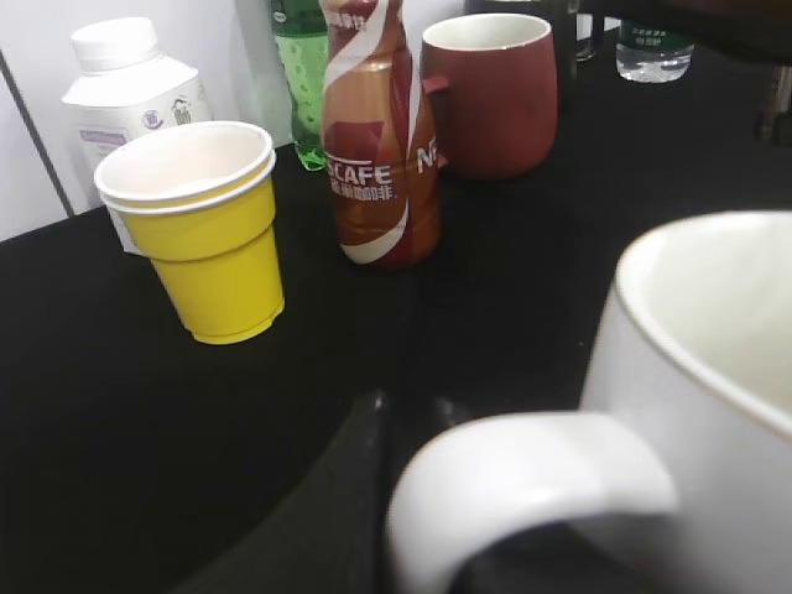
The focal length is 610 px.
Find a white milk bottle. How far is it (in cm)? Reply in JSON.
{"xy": [124, 74], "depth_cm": 29.1}
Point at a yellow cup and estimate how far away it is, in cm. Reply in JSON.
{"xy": [204, 230], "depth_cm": 23.6}
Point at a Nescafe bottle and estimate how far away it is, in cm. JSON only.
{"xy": [378, 150], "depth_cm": 27.2}
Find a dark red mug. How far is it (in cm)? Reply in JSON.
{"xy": [496, 87], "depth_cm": 34.2}
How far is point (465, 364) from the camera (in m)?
0.246
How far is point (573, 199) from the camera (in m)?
0.345
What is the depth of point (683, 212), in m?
0.323
